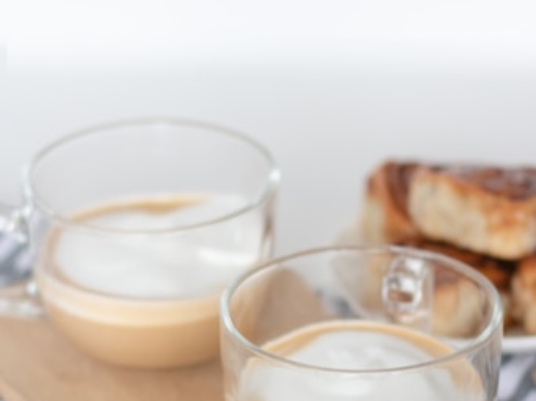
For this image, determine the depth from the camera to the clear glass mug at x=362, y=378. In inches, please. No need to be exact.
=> 38 inches
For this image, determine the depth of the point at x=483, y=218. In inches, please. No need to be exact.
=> 46 inches
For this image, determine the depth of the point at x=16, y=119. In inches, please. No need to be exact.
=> 56 inches
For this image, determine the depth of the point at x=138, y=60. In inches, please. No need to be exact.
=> 59 inches
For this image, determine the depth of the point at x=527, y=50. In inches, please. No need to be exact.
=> 60 inches
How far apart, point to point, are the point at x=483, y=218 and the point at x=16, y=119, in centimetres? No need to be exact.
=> 35 centimetres
